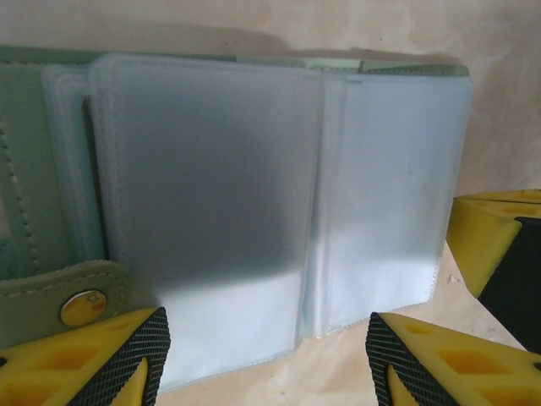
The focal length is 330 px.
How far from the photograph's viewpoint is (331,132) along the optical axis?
0.10m

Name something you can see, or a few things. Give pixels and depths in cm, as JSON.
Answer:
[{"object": "small brass snap", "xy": [83, 306], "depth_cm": 7.8}]

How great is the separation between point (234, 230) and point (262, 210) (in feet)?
0.03

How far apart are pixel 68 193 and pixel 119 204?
11 mm

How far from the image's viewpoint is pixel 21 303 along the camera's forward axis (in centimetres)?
7.2

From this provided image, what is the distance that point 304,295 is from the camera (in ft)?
0.40

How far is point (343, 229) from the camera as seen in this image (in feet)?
0.39

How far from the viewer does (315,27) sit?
101mm

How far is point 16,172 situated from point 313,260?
8.8 centimetres

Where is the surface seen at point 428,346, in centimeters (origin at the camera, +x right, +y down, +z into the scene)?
(3.5, 3.0, 7.0)

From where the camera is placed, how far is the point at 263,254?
0.340 ft

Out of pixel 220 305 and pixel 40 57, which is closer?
pixel 40 57

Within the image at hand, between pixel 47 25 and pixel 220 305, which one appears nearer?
pixel 47 25

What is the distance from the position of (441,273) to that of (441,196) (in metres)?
0.06

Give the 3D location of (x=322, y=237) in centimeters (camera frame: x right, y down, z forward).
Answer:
(2.0, 1.1, 11.4)

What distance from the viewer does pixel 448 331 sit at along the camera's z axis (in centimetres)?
7.7

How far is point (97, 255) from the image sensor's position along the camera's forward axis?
83 mm

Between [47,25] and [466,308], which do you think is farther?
[466,308]
